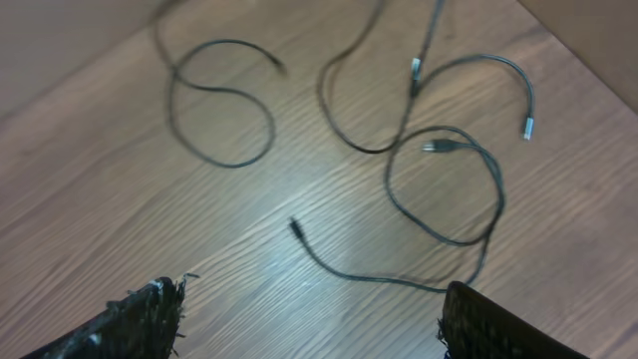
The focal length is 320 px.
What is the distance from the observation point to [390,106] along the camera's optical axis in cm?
46.3

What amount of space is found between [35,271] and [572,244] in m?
0.731

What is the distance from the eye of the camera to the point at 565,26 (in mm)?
446

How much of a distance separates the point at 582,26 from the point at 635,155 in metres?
0.183

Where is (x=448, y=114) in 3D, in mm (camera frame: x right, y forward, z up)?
(185, 453, 90)

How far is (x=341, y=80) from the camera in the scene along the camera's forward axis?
477 mm

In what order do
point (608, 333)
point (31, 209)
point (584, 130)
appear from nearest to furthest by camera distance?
point (608, 333)
point (584, 130)
point (31, 209)

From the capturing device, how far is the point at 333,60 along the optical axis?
48.5cm

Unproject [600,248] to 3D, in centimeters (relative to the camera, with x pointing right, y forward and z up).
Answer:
(35.7, 40.2, -8.9)

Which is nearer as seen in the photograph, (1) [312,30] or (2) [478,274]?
(2) [478,274]

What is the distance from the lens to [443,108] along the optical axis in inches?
17.93

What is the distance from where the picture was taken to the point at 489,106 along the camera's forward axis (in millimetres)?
450

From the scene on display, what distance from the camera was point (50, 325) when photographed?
0.442 metres

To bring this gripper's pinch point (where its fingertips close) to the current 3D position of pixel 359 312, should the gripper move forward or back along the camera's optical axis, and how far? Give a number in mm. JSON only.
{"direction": "forward", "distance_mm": 318}

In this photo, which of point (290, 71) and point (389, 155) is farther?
point (290, 71)

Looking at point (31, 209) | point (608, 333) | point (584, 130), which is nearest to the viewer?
point (608, 333)

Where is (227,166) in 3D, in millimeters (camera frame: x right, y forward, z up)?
(-127, 466, 17)

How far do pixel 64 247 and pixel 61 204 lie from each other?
0.210 feet

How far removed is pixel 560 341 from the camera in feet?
1.265

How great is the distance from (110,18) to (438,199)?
550 millimetres

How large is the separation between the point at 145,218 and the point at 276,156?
0.209 metres

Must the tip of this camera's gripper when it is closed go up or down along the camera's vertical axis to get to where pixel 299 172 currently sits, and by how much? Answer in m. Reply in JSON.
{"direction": "up", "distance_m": 0.043}

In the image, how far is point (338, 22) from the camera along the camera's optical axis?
49.7 cm

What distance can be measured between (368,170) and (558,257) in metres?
0.263

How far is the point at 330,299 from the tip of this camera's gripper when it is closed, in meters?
0.347

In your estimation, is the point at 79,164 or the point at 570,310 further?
the point at 79,164

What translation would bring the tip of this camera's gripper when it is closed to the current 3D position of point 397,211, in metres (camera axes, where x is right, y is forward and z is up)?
(0.109, 0.338, -0.010)
